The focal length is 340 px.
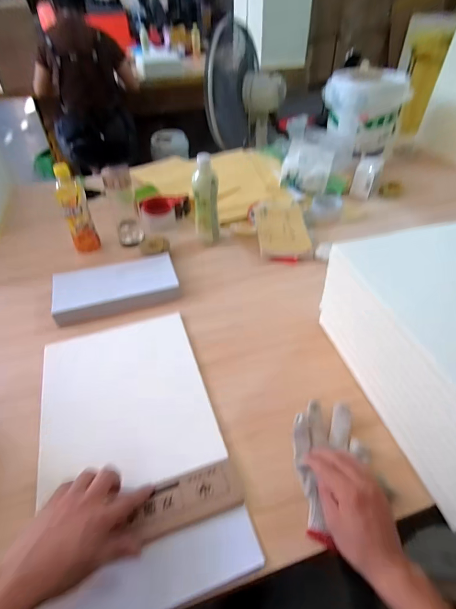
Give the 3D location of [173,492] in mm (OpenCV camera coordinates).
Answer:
(-73, 253, 451)

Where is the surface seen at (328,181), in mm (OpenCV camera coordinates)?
(311, -381, 1041)

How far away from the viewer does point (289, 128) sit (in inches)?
45.89

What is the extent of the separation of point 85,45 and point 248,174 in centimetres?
129.1

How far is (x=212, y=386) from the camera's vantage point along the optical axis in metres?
0.561

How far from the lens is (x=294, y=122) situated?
3.790 ft

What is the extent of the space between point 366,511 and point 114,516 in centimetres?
29.4

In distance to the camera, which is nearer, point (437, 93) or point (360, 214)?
point (360, 214)

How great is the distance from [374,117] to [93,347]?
113.2cm

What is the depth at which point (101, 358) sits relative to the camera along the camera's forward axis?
59.5 cm

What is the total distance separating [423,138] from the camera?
1.287m

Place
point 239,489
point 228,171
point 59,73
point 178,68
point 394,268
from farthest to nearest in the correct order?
point 178,68
point 59,73
point 228,171
point 394,268
point 239,489

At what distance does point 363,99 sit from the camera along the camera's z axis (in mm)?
1075

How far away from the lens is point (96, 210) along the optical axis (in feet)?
3.463

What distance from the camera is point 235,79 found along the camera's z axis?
121.5cm

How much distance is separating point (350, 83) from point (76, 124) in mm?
1499

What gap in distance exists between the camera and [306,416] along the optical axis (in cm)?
50.8

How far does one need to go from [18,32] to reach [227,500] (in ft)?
8.227

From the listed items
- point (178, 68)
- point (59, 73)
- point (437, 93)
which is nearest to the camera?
point (437, 93)

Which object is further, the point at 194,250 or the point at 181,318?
the point at 194,250

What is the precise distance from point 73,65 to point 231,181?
51.01 inches

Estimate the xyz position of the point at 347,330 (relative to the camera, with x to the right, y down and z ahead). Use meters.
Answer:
(0.210, 0.046, 0.588)

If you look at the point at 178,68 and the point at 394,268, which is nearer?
the point at 394,268
